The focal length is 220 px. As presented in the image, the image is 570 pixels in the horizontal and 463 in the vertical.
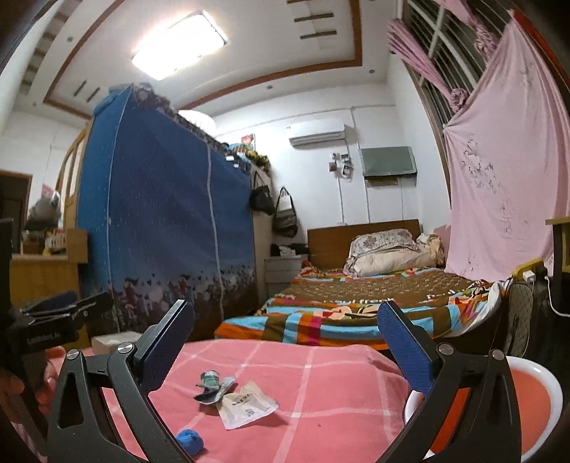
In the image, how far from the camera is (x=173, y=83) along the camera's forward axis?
7.788 feet

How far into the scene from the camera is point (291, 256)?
90.20 inches

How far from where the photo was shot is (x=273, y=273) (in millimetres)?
2286

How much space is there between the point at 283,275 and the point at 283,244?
500mm

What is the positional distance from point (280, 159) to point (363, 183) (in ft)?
3.743

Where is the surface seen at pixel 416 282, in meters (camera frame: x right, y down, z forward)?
(0.913, 0.301, 1.269)

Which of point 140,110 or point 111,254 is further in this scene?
point 140,110

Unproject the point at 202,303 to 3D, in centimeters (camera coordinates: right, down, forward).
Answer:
(-46.5, 38.2, 117.1)

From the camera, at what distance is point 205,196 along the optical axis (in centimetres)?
133.5

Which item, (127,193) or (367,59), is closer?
(127,193)

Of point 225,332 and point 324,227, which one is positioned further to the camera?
point 324,227

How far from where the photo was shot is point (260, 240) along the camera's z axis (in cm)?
229.8

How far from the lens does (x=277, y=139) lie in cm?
283.6

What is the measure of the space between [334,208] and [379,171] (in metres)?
0.730

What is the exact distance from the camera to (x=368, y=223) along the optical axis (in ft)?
8.095

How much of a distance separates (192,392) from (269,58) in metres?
3.241

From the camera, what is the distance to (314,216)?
2668mm

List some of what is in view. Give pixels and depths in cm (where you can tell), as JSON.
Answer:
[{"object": "flat white paper packet", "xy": [246, 404], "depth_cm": 18.3}, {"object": "small blue ball", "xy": [190, 442]}, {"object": "crumpled green-and-white wrapper", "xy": [211, 383], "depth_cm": 22.0}]
